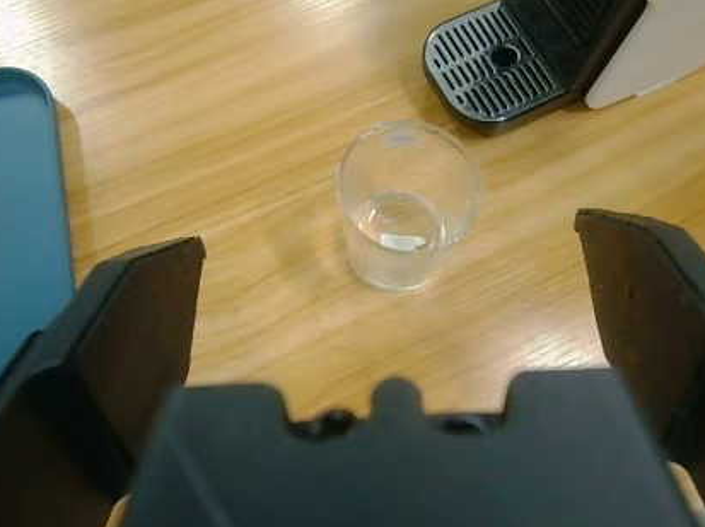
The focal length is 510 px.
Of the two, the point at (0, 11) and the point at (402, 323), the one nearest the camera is the point at (402, 323).
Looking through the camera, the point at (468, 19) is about 34.3 centimetres away.
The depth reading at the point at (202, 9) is 37.6 centimetres.
